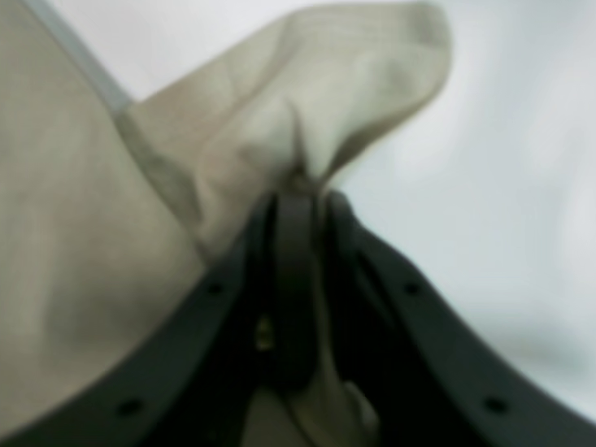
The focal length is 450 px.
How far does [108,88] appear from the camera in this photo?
13.4cm

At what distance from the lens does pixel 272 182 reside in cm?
11.8

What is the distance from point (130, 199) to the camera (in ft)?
0.411

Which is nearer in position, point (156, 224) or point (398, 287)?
point (398, 287)

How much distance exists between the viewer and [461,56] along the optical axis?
0.120 metres

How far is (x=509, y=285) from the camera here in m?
0.110

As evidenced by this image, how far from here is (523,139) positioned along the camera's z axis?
114 millimetres

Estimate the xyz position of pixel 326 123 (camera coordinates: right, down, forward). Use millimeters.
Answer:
(7, -25, 112)

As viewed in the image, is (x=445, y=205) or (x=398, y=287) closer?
(x=398, y=287)

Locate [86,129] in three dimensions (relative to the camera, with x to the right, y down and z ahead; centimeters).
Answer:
(-6.0, -2.6, 13.0)

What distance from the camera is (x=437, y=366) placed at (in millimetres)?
63

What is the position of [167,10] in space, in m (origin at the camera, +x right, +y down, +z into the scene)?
(-0.039, -0.064, 0.138)

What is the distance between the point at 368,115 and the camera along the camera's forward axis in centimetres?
11.4

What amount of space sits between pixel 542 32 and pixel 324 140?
0.063 m

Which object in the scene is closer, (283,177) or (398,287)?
(398,287)

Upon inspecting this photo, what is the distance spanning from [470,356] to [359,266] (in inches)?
1.27

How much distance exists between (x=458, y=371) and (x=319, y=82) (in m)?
0.080

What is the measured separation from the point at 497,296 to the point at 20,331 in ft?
0.424

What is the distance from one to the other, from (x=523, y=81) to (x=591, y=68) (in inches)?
0.65

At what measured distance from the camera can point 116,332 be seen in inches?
4.84

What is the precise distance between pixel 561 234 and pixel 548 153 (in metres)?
0.021
